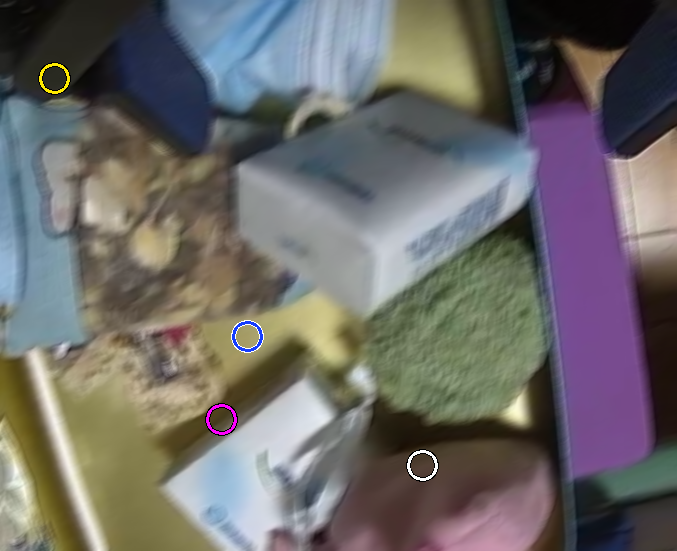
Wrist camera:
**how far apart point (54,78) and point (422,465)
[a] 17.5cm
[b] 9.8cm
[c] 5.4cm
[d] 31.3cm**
a

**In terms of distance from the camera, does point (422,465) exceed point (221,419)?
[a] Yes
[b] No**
b

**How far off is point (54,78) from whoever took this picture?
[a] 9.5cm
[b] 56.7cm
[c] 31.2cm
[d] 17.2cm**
a

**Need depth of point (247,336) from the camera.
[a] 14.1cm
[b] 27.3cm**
b

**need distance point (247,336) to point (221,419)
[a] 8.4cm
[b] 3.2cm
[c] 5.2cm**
b

